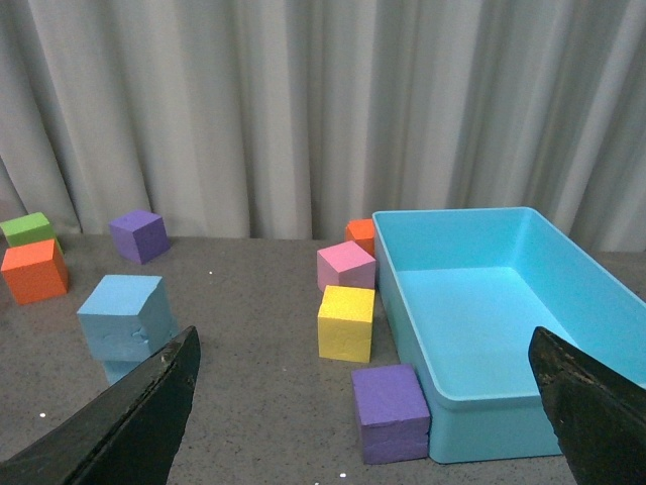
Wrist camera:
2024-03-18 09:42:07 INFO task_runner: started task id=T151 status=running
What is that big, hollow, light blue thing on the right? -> An open plastic bin
Next, the distance between the blue blocks at (126, 323) and the spot at (251, 404). Round it. -> 0.15 meters
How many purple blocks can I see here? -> There are two purple blocks.
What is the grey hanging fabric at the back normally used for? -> It is normally used to block light or screen off what is behind it.
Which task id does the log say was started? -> The log says task T151 was started.
